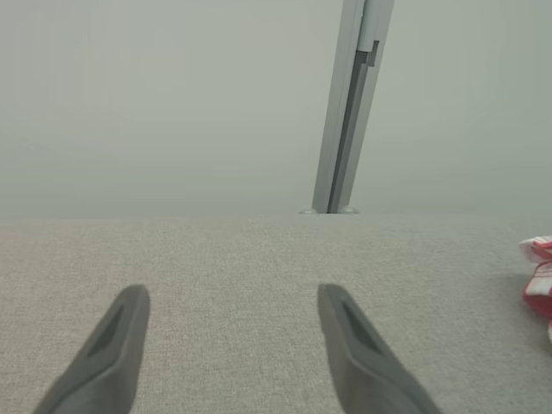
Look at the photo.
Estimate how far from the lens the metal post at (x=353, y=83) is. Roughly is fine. Approximately 68 cm.
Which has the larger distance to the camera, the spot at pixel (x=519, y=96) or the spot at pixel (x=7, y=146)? It would be the spot at pixel (x=519, y=96).
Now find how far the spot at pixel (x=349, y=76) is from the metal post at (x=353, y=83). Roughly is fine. Around 2 cm, point to point.
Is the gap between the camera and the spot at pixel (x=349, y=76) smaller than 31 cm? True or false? false
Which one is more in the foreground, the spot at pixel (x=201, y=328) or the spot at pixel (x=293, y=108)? the spot at pixel (x=201, y=328)
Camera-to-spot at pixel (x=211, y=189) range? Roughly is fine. About 69 cm.
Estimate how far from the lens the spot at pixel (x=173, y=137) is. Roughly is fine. 64 cm from the camera.
